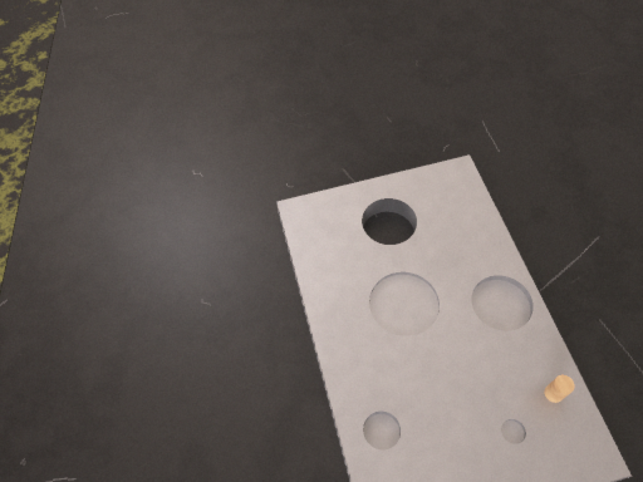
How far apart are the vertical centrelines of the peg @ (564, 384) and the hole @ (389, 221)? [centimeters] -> 13.1 cm
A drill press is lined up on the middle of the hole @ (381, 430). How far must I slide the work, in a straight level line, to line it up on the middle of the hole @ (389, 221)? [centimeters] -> 12.3 cm
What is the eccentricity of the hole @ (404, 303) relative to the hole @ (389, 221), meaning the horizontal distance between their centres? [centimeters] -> 5.4 cm
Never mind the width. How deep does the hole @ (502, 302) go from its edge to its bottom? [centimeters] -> 0.6 cm
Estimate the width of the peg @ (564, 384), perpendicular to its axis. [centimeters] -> 0.9 cm
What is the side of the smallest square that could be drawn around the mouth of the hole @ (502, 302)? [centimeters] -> 3.3 cm
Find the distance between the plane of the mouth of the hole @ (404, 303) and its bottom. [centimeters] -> 0.3 cm
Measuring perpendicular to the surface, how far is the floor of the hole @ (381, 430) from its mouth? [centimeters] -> 0.6 cm
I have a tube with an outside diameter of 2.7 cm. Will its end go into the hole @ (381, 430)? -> no
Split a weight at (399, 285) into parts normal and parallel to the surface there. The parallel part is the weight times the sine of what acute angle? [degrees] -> 0 degrees
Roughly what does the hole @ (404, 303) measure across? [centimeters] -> 3.9 cm
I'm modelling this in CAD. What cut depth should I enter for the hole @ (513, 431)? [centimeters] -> 0.3 cm
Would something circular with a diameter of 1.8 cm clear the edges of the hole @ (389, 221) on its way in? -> yes
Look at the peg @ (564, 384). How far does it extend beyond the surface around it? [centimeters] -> 1.7 cm
